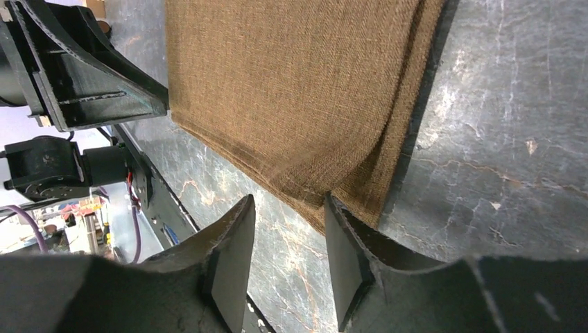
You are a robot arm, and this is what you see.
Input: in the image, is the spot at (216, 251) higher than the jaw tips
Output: no
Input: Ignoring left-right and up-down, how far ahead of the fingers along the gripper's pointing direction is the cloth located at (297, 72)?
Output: 0.068 meters
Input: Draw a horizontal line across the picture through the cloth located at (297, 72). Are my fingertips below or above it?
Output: below
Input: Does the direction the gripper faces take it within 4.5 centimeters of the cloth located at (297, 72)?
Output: yes
